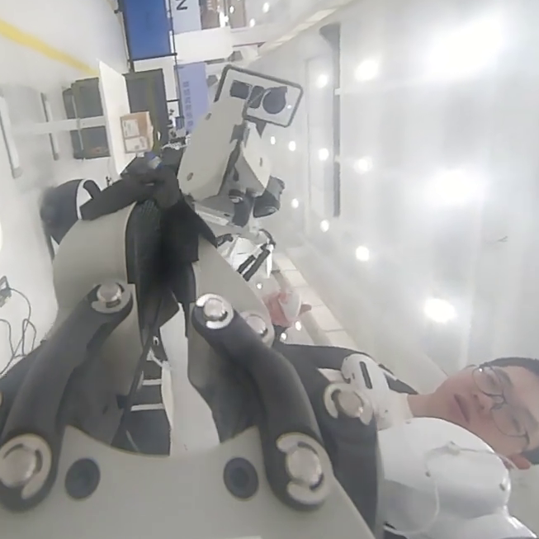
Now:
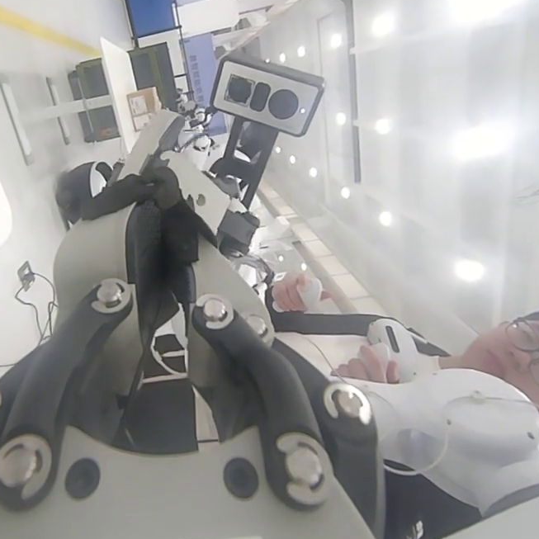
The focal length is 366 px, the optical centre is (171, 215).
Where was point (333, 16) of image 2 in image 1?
[321, 58]
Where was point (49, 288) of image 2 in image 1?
[24, 304]
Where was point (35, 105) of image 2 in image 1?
[27, 119]
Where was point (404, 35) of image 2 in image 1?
[387, 82]
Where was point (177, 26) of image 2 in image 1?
[172, 52]
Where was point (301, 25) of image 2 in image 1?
[290, 63]
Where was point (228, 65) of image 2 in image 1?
moved
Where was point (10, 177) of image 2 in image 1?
out of view
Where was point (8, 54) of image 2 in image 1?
[6, 68]
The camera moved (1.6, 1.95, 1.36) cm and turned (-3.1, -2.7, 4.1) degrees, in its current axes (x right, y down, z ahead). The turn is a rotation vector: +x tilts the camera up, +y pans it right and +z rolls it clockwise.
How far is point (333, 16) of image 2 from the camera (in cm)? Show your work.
In image 1: (321, 58)
Lens distortion: small
With the camera's turn undone = (321, 58) rotated by (3.1, 2.7, -4.1) degrees = (333, 19)
Parallax in y = 19 − 16 = 3 px, too small to triangulate
Depth by eye ≈ 584.0 cm
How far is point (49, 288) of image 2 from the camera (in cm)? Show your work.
In image 1: (24, 304)
Lens distortion: small
With the camera's turn undone = (24, 304) rotated by (3.1, 2.7, -4.1) degrees = (51, 291)
Parallax in y = 291 − 288 = 3 px, too small to triangulate
Depth by eye ≈ 204.8 cm
